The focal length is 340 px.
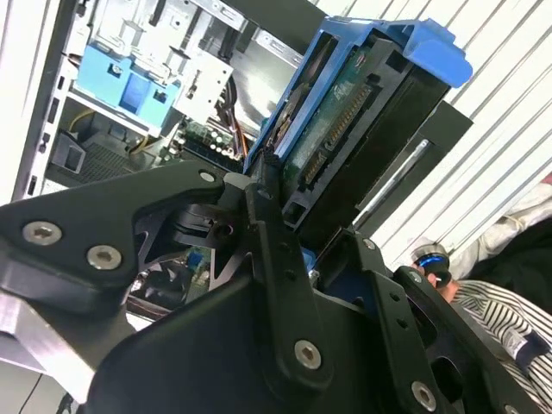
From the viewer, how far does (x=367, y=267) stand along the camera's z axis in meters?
0.108

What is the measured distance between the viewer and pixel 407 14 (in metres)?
0.427

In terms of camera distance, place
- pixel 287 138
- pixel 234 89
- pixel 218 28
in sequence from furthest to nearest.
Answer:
1. pixel 234 89
2. pixel 218 28
3. pixel 287 138

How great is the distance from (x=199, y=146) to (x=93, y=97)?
0.184 m

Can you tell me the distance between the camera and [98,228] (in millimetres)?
72

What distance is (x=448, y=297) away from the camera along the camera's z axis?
2.019 feet

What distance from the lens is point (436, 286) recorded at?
0.597 m

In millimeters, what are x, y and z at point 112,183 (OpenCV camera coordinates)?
(-41, -6, 86)

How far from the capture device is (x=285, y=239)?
0.308 feet

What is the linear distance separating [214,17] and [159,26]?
0.046 m

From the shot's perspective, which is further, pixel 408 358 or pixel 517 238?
pixel 517 238

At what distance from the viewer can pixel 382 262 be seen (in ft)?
0.382

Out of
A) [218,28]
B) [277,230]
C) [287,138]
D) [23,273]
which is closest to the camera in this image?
[23,273]

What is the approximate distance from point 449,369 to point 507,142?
0.536m

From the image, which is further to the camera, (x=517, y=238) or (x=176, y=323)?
(x=517, y=238)

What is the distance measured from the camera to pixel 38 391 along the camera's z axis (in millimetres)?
1277

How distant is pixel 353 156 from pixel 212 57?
0.232m

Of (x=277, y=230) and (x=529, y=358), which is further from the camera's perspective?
(x=529, y=358)

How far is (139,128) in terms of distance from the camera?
0.326 metres

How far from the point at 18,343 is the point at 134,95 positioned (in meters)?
0.282

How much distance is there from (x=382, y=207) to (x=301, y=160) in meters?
0.256

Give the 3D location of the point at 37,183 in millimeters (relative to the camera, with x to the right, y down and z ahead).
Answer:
(-248, -23, 355)

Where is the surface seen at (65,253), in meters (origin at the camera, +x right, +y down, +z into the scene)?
(-0.039, 0.009, 0.063)
